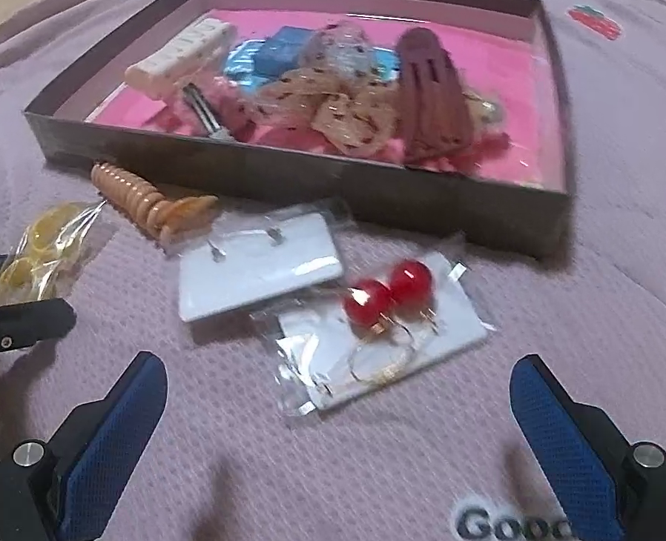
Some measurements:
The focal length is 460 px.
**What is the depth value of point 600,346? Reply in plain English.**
Looking through the camera, point 600,346 is about 0.159m away.

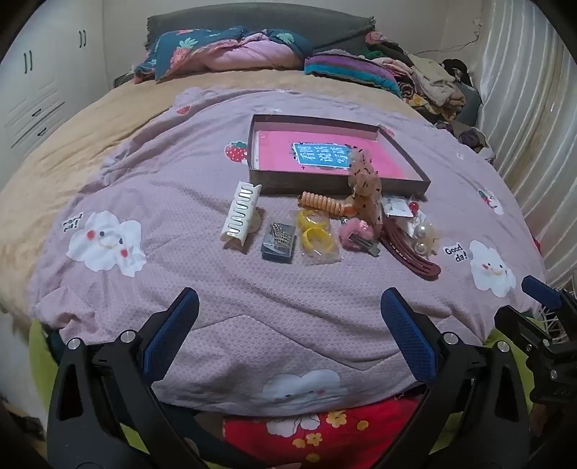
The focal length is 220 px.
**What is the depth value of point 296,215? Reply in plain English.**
Looking through the camera, point 296,215 is about 0.284m away.

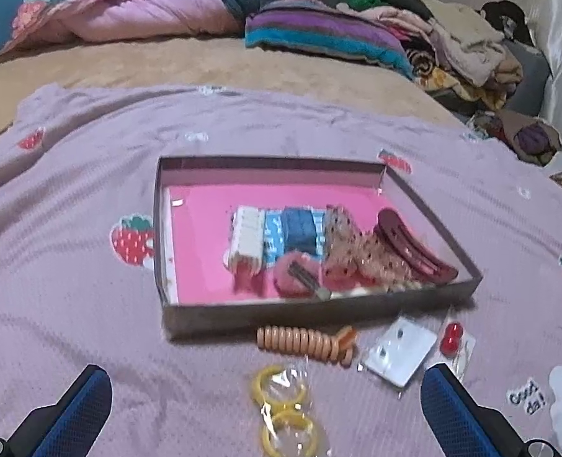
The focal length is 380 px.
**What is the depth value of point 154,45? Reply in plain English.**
Looking through the camera, point 154,45 is about 1.107m away.

